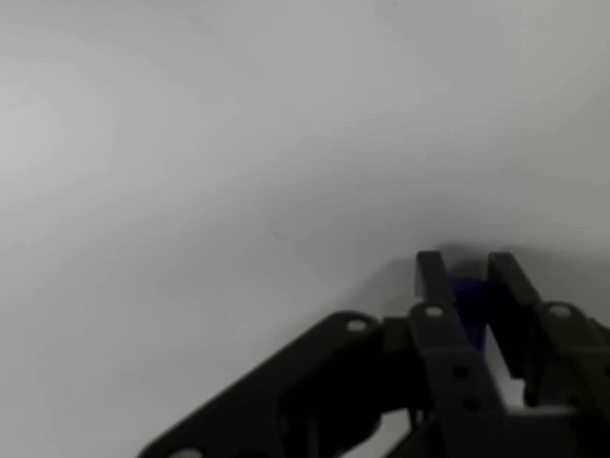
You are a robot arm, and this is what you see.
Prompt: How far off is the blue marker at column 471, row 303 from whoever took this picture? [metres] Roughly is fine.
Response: Its depth is about 0.16 metres.

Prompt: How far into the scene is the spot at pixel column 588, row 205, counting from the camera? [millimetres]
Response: The depth is 165 millimetres.

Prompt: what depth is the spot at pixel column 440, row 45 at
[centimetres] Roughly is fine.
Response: I'd say 16 centimetres.

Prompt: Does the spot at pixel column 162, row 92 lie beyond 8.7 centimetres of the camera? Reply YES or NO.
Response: YES

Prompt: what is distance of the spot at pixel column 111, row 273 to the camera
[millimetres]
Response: 191 millimetres, roughly.

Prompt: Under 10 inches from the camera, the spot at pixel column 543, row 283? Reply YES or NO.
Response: YES

